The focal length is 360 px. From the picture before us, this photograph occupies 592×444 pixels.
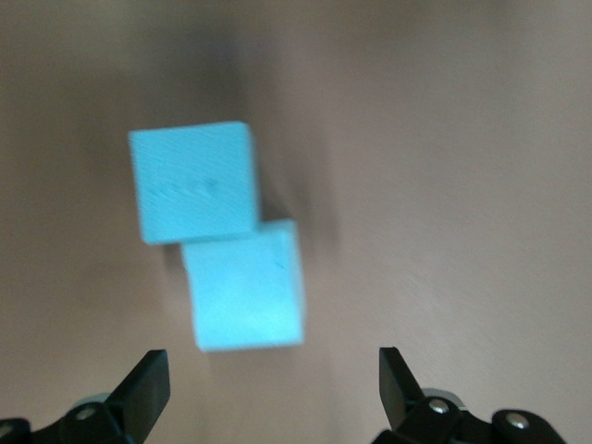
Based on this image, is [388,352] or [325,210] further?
[325,210]

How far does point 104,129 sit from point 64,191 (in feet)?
0.17

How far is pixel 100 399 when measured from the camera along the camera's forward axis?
10.29 inches

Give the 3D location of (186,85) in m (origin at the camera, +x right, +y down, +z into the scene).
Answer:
(-0.076, -0.094, 0.243)

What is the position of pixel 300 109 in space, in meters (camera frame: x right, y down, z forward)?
(0.001, -0.076, 0.240)

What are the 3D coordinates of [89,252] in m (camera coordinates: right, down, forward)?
(-0.151, 0.021, 0.257)

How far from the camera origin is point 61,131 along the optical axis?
0.25m

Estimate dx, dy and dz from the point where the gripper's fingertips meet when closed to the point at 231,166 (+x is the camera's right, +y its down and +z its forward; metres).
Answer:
(-0.024, -0.089, 0.024)

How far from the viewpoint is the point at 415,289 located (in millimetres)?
246

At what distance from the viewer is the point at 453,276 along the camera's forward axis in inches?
9.58

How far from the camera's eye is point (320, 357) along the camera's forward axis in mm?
255

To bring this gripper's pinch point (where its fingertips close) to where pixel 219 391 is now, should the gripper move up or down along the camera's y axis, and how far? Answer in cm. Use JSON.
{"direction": "down", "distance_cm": 6.4}

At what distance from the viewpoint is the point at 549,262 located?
23.8cm

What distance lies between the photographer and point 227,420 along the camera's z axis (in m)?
0.26

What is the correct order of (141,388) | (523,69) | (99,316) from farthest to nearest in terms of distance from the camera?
(99,316) > (523,69) > (141,388)

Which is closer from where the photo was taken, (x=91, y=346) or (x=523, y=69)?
(x=523, y=69)

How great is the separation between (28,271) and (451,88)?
32.4 cm

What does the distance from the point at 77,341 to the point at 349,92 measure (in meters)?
0.27

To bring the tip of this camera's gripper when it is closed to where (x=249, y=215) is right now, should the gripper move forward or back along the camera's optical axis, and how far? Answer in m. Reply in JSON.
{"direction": "forward", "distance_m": 0.025}

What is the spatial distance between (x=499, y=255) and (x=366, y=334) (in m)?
0.10

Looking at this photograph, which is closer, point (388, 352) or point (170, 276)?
point (388, 352)

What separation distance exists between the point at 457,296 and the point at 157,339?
8.48 inches

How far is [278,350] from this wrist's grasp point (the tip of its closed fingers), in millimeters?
97

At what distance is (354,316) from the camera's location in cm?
25.1

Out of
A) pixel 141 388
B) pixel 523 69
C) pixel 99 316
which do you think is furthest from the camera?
pixel 99 316

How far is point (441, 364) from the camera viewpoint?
0.25 meters

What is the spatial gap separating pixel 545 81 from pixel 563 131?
1.35 inches
